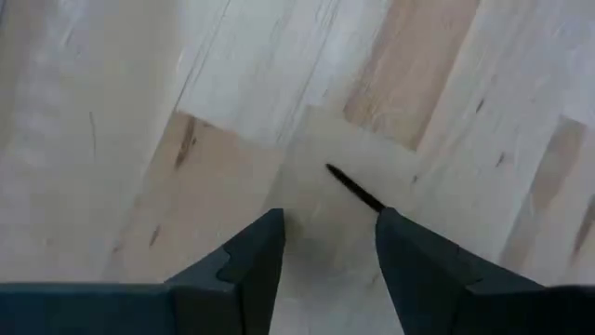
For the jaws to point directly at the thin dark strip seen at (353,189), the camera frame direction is up.
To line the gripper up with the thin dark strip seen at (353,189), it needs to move 0.8cm to the right.
